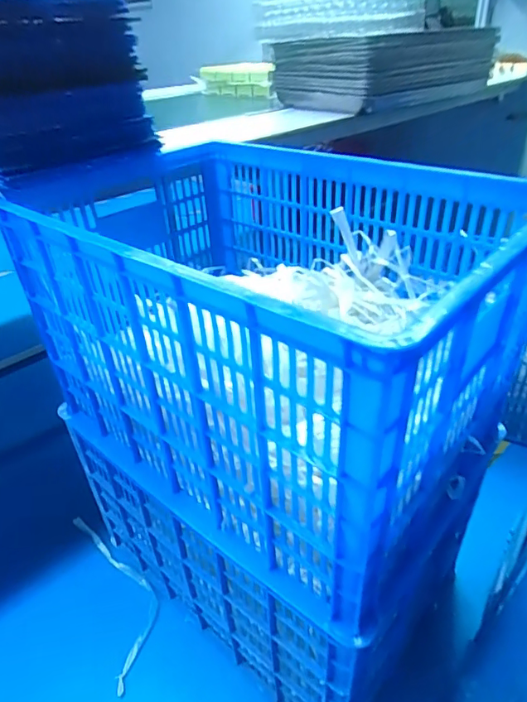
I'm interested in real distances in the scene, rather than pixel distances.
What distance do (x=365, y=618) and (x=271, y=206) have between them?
70.0cm

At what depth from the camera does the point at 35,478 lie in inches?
66.97

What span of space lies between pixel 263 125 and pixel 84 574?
4.290ft

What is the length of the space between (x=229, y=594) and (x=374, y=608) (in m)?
0.273

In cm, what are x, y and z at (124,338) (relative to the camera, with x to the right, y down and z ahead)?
(-18.1, -1.7, 62.3)

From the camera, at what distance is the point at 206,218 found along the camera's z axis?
1.007 metres

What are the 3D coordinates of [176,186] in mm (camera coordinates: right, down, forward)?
(-172, -323, 939)

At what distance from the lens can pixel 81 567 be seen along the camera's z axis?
3.815ft

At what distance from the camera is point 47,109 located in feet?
2.167

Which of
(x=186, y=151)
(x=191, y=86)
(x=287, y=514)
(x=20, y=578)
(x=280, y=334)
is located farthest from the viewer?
(x=191, y=86)

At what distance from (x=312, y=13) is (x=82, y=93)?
0.779m

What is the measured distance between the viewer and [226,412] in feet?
1.618

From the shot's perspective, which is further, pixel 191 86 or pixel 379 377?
pixel 191 86

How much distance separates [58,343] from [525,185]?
0.733 meters

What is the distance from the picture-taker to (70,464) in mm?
1704

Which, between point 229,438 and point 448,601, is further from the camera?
point 448,601

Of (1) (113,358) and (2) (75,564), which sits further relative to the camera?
(2) (75,564)

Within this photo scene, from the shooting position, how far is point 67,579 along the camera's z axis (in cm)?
120.5

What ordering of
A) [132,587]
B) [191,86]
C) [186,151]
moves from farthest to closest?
[191,86] → [132,587] → [186,151]

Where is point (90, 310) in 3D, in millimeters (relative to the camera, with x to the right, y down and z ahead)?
(-229, -54, 634)

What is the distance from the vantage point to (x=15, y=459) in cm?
172.6

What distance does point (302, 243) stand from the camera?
912mm

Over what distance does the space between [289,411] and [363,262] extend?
446 mm
